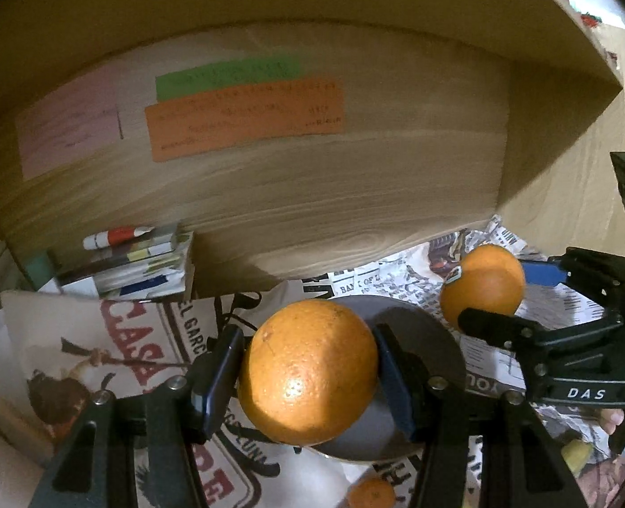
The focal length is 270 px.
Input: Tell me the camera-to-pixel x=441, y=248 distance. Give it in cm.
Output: Around 41.2 centimetres
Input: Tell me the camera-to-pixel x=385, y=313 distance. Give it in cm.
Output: Around 30.0 centimetres
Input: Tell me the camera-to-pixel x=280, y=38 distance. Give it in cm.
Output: Around 21.0 centimetres
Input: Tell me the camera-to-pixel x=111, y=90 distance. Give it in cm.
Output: Around 17.8 centimetres
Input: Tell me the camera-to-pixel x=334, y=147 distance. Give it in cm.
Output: Around 29.1 centimetres
